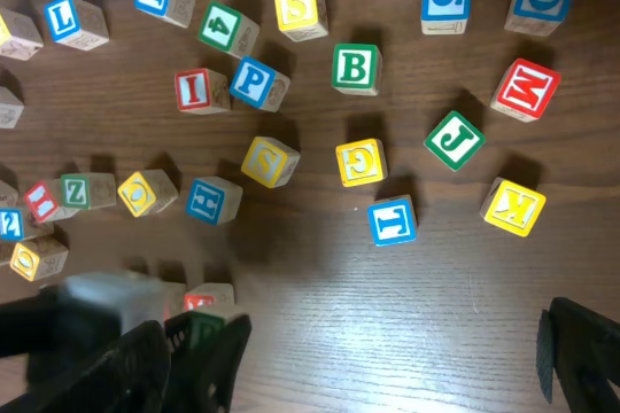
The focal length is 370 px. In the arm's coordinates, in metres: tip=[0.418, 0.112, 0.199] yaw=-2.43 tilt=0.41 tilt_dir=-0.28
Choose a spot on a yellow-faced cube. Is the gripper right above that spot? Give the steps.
Yellow-faced cube: at (362, 161)
Going straight down, the gripper lands at: (402, 233)
Gap right in the picture ≈ -0.029 m
Gap up in the picture ≈ 0.052 m
Picture right, in the arm's axes = (cos(yaw), sin(yaw)) = (cos(-2.43), sin(-2.43)) = (-0.757, -0.653)
Picture up, in the arm's axes = (-sin(yaw), cos(yaw)) = (0.653, -0.757)
Move = gap right × picture right + gap up × picture up = -0.029 × (-0.757, -0.653) + 0.052 × (0.653, -0.757) = (0.056, -0.020) m
New position = tip + move = (0.418, 0.112) + (0.056, -0.020) = (0.474, 0.092) m
Distance to move = √(0.056² + (-0.020)²) = 0.059 m
Lined up (within 0.02 m)? 0.059 ≥ 0.02, so no
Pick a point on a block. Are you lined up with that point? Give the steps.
Block: at (522, 96)
Going straight down, the gripper lands at: (402, 233)
Gap right in the picture ≈ 0.075 m
Gap up in the picture ≈ 0.091 m
Picture right, in the arm's axes = (cos(yaw), sin(yaw)) = (cos(-2.43), sin(-2.43)) = (-0.757, -0.653)
Picture up, in the arm's axes = (-sin(yaw), cos(yaw)) = (0.653, -0.757)
Move = gap right × picture right + gap up × picture up = 0.075 × (-0.757, -0.653) + 0.091 × (0.653, -0.757) = (0.003, -0.118) m
New position = tip + move = (0.418, 0.112) + (0.003, -0.118) = (0.421, -0.006) m
Distance to move = √(0.003² + (-0.118)²) = 0.118 m
Lined up (within 0.02 m)? 0.118 ≥ 0.02, so no
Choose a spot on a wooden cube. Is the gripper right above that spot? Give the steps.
Wooden cube: at (147, 191)
Going straight down, the gripper lands at: (402, 233)
Gap right in the picture ≈ -0.212 m
Gap up in the picture ≈ 0.027 m
Picture right, in the arm's axes = (cos(yaw), sin(yaw)) = (cos(-2.43), sin(-2.43)) = (-0.757, -0.653)
Picture up, in the arm's axes = (-sin(yaw), cos(yaw)) = (0.653, -0.757)
Move = gap right × picture right + gap up × picture up = -0.212 × (-0.757, -0.653) + 0.027 × (0.653, -0.757) = (0.178, 0.118) m
New position = tip + move = (0.418, 0.112) + (0.178, 0.118) = (0.596, 0.230) m
Distance to move = √(0.178² + 0.118²) = 0.214 m
Lined up (within 0.02 m)? 0.214 ≥ 0.02, so no
